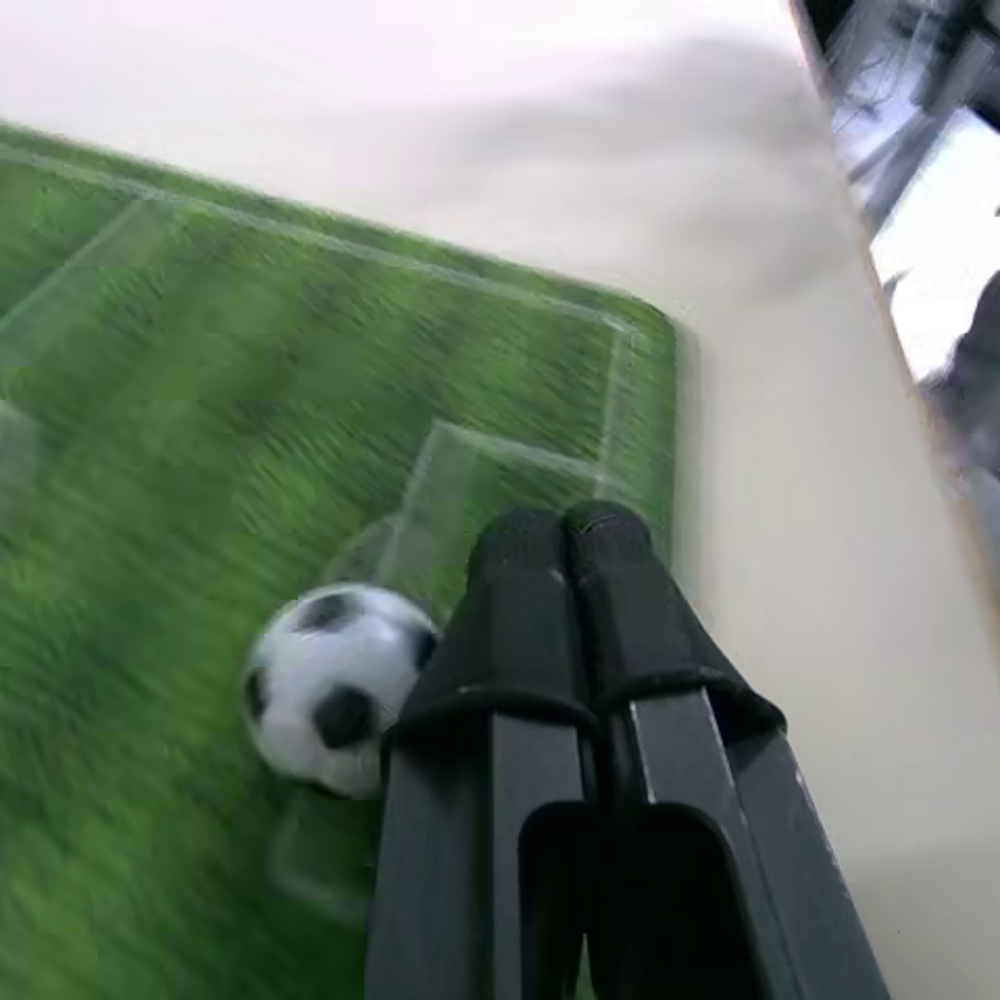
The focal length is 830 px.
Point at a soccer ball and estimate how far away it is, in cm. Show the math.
Pixel: (338, 657)
Opposite edges: (293, 776), (368, 586)
Size in pixels = √((368 − 293)² + (776 − 586)²) = 204 px
Physical size ≈ 2.3 cm
Depth = focal length × physical size ÷ size in pixels = 830 × 2.3 ÷ 204 = 9.4 cm
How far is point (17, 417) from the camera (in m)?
0.128
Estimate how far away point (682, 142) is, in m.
0.252
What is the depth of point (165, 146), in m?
0.196
